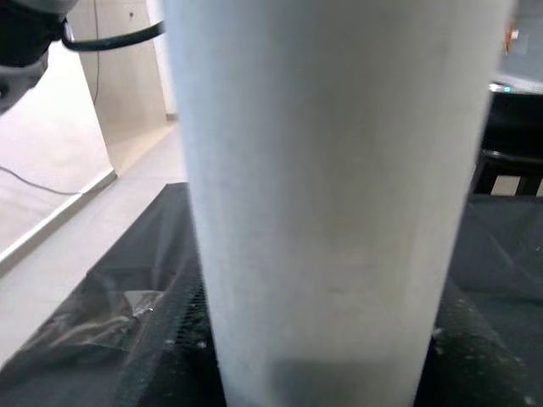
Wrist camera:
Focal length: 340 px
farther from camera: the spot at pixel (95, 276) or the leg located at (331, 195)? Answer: The spot at pixel (95, 276).
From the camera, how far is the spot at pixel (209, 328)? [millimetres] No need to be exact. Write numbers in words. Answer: Sixty-three millimetres.
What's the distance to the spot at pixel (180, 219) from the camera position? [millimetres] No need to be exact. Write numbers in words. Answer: Three hundred eighty-eight millimetres.
